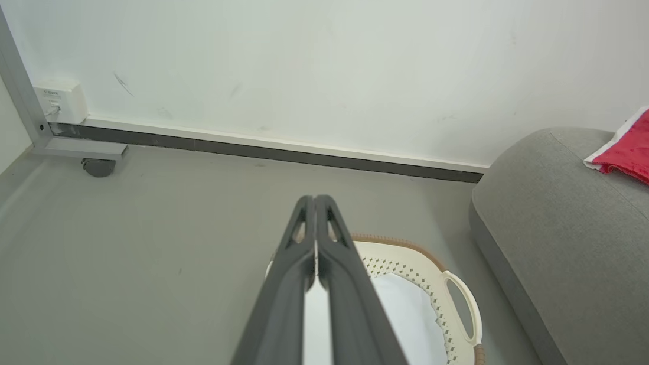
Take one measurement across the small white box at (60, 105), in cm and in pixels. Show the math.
Real span ≈ 9.9 cm
Endpoints: (60, 80), (60, 122)
Apparent span = 122 - 80 = 42 px
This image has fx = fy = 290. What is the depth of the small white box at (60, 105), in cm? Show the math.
Distance from the camera = focal length · real span / apparent span = 290 · 9.9 / 42 = 68.4 cm
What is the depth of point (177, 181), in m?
0.71
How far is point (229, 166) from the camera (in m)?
0.78
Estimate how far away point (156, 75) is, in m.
0.67
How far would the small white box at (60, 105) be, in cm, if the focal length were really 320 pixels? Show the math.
Distance from the camera = focal length · real span / apparent span = 320 · 9.9 / 42 = 75.4 cm
